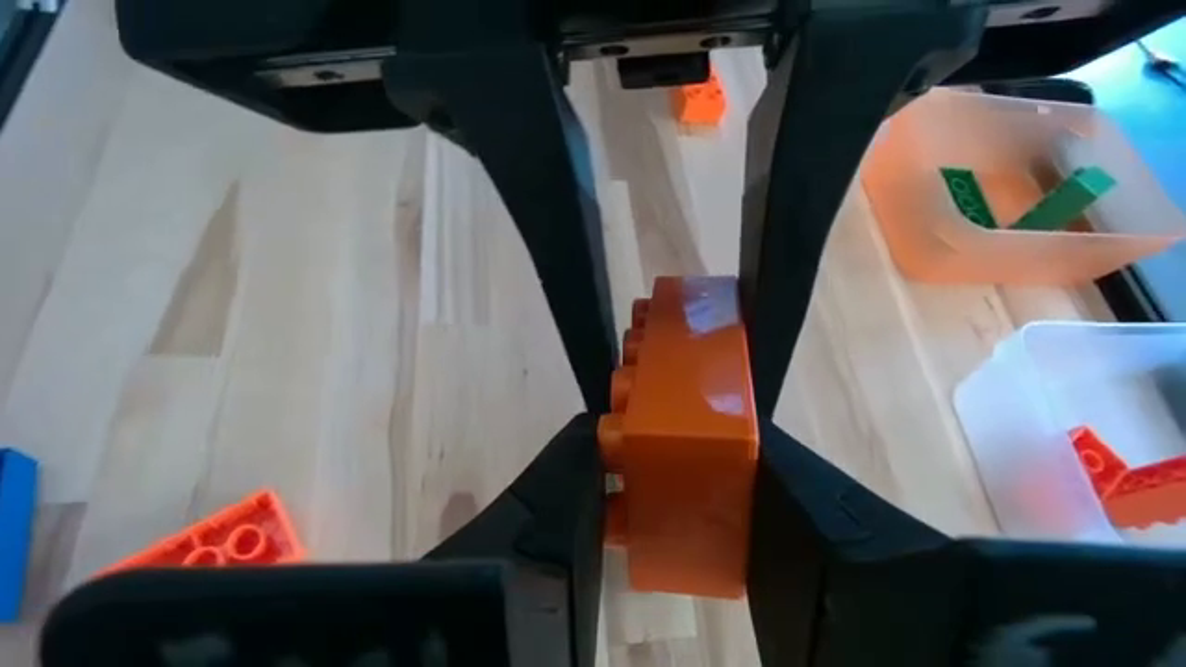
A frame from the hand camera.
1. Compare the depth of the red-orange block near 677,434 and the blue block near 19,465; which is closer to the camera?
red-orange block
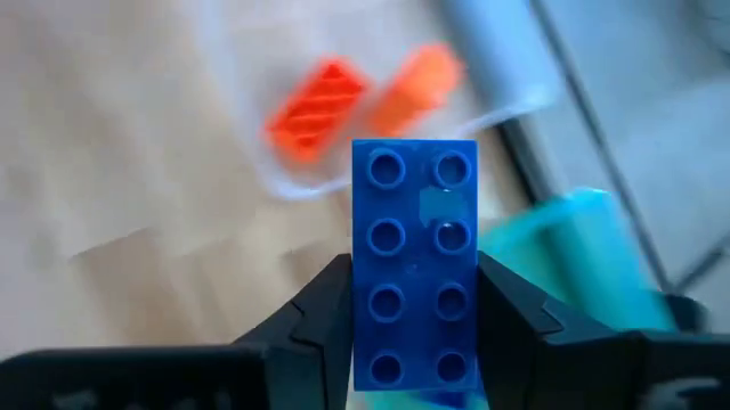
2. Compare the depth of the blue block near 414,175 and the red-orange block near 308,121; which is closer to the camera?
blue block
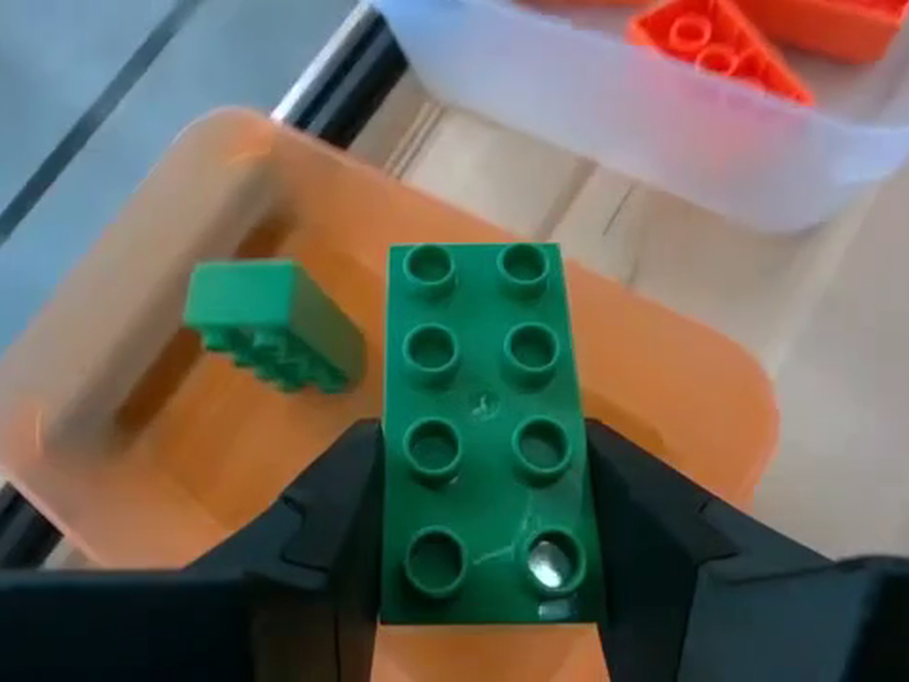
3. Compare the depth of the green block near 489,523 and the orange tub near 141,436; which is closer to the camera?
green block
